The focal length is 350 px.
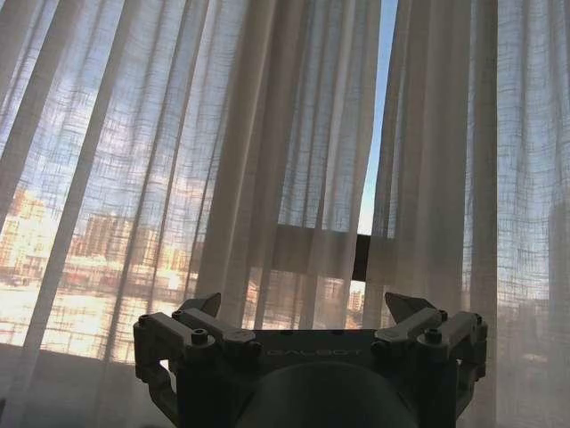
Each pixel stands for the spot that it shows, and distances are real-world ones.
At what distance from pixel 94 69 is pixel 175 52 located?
1443 millimetres

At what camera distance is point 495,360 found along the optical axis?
4398mm

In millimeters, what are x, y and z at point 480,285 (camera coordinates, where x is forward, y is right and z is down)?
(4648, 2581, 897)

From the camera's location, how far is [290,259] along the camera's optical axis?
16.849ft

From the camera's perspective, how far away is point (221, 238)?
5.211 metres

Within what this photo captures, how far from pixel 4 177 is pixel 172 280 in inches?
116.48

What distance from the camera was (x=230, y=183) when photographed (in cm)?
543.1

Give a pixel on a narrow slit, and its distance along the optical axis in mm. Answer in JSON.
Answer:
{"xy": [370, 170], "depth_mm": 5317}

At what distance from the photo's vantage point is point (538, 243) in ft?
15.364

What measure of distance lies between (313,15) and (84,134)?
13.970ft

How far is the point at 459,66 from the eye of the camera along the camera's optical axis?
5281 mm

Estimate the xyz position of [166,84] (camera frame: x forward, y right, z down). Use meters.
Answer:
(5.930, -2.042, -2.273)

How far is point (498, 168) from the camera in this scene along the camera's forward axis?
16.279 feet

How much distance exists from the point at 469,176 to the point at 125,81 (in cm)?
575.7

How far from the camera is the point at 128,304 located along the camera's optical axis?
4.966m
